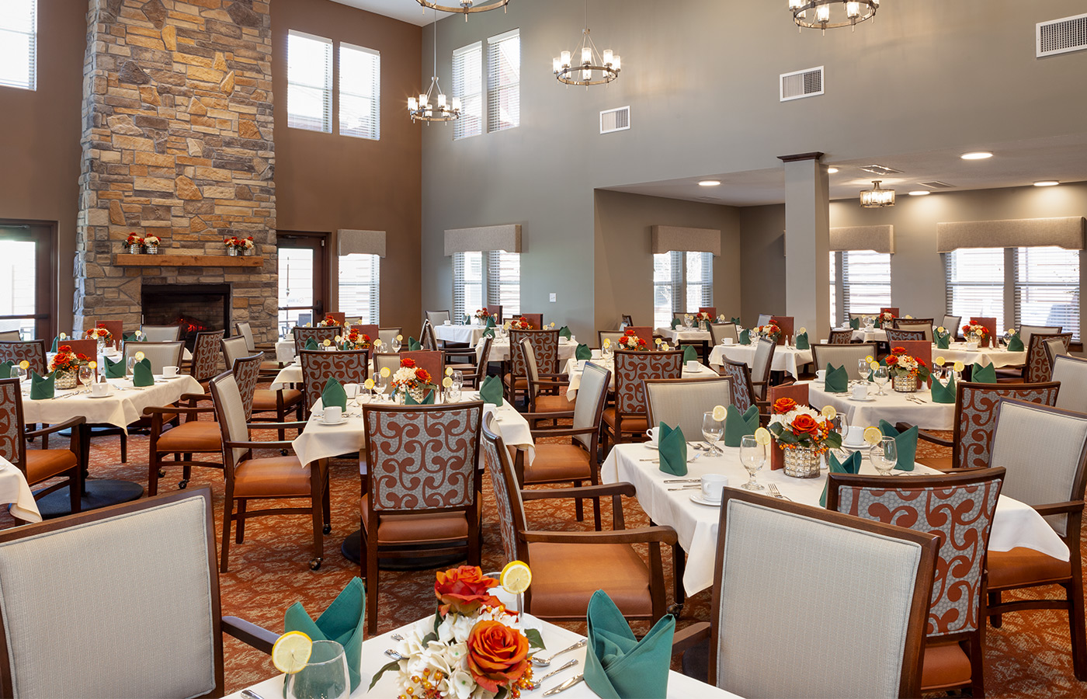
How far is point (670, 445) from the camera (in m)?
2.848
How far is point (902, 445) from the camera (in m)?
2.801
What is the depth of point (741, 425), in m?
3.270
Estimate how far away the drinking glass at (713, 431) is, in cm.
293.8
